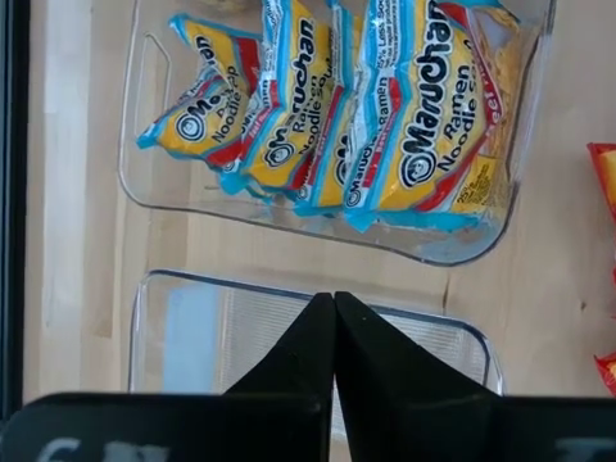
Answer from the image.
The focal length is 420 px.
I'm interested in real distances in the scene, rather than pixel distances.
The spot at pixel (114, 343) and the spot at pixel (325, 383): distance? No need to be exact.
Just about 44 cm.
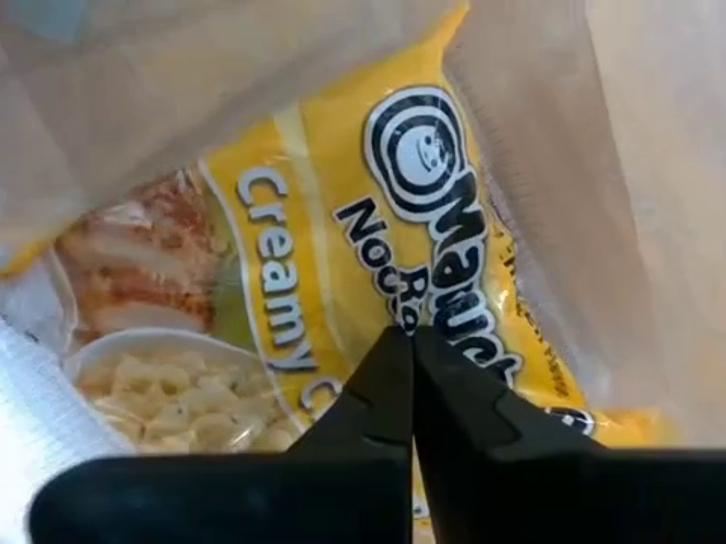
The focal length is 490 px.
The spot at pixel (18, 56) and the spot at pixel (545, 227): distance? No need to be exact.
Just about 14 cm.
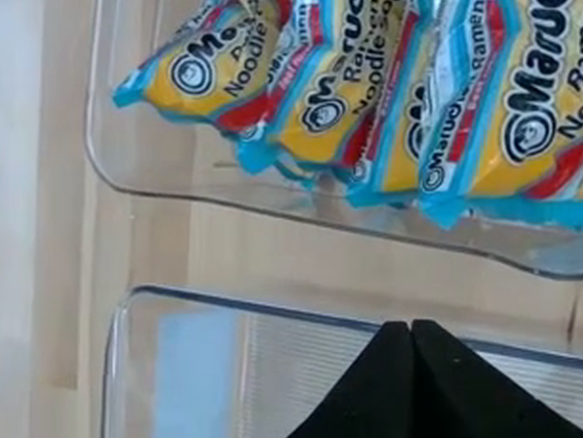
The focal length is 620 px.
The spot at pixel (564, 406) and the spot at pixel (459, 64): distance? No need to be exact.
Just about 19 cm.
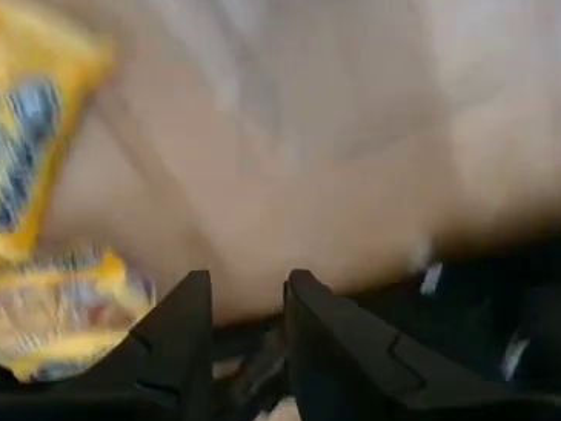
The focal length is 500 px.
The spot at pixel (515, 71) and the spot at pixel (518, 195): distance? No need to be exact.
Just about 7 cm.
